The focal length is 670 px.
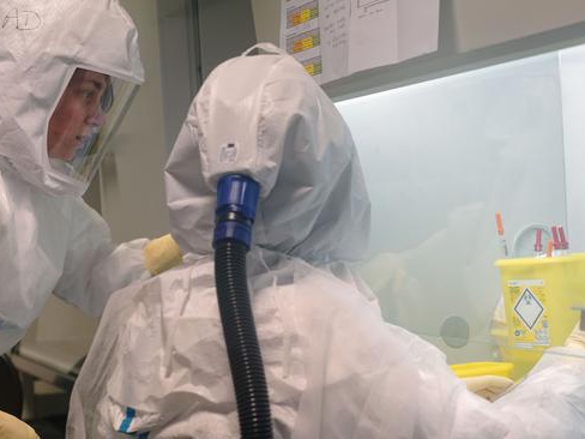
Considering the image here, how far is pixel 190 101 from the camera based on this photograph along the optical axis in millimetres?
1902

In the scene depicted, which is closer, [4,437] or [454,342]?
[4,437]

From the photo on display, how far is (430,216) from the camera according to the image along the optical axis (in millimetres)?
1569

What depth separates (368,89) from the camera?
4.79ft

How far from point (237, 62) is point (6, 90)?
1.61 ft

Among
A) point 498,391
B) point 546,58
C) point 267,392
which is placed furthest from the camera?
point 546,58

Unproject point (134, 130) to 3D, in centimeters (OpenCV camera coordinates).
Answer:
(-46, -26, 195)

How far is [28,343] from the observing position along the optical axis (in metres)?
2.55

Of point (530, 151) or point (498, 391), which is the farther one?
point (530, 151)

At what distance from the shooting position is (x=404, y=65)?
4.30ft

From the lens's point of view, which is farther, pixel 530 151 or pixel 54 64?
pixel 530 151

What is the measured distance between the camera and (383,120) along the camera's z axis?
1.67 metres

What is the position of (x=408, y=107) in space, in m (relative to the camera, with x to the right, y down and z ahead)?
(0.27, -0.27, 1.62)

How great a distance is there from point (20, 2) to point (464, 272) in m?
1.05

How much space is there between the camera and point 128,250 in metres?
1.57

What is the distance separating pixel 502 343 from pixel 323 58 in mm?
694

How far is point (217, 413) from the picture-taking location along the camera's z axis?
815 mm

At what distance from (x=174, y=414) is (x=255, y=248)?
24 centimetres

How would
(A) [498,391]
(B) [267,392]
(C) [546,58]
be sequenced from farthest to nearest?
(C) [546,58] → (A) [498,391] → (B) [267,392]

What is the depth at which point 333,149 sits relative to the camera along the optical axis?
0.92 metres

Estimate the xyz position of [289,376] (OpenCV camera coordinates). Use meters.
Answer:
(0.00, 0.19, 0.80)

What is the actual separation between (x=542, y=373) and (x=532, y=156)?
1.86ft

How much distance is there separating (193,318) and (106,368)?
250mm
